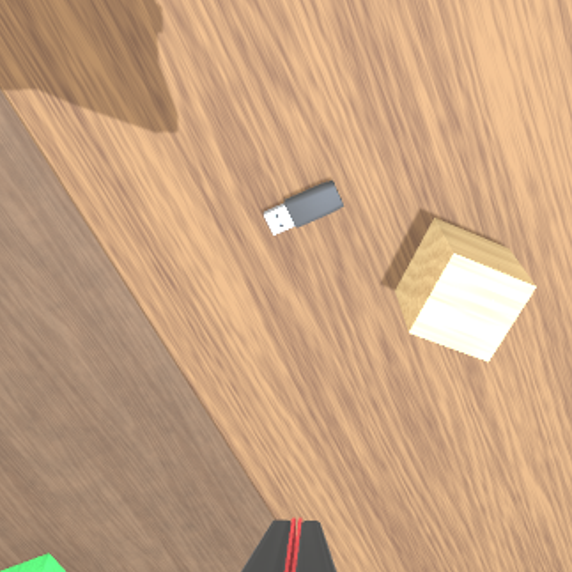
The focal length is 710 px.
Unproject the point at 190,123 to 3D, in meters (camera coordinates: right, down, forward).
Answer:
(-0.044, -0.076, 0.342)

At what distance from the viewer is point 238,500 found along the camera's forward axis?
64.12 inches

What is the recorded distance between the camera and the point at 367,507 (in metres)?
0.45

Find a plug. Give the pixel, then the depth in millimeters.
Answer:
[303, 208], 353 millimeters

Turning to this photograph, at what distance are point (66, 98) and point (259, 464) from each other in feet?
0.77

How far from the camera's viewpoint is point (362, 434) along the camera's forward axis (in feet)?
1.40

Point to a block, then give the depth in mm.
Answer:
(463, 291), 332 mm

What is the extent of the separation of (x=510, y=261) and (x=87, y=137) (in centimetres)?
21.3

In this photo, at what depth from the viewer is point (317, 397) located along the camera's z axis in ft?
1.35

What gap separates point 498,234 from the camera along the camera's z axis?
14.50 inches

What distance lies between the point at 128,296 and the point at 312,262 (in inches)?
41.98

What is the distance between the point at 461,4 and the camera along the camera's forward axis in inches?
12.58

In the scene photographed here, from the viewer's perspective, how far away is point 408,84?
335 mm

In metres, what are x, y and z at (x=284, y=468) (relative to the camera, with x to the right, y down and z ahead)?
(-0.001, 0.113, 0.436)

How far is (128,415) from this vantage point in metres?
1.52
